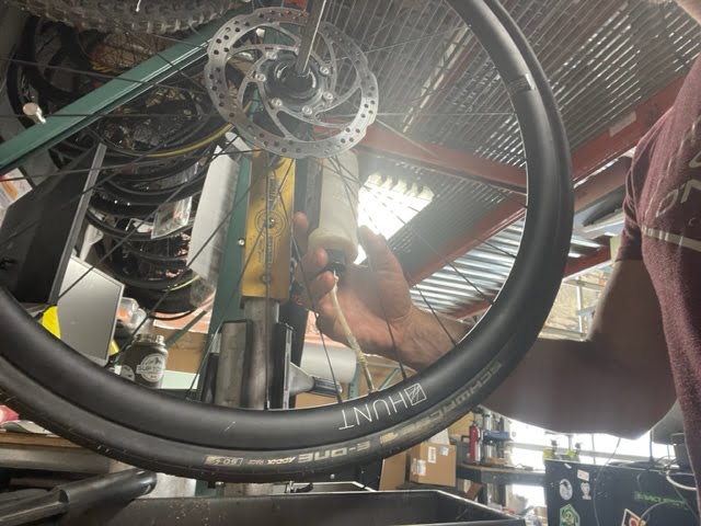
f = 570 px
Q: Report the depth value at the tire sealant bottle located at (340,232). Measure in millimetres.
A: Approximately 540 mm
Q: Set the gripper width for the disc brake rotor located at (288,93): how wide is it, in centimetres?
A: Approximately 17.0 cm
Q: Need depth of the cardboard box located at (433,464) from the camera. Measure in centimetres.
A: Approximately 259.5 cm
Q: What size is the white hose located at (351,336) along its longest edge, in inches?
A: Approximately 4.4 in
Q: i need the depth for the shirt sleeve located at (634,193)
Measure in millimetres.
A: Approximately 555 mm
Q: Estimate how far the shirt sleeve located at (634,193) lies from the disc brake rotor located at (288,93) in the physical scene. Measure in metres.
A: Approximately 0.346 m
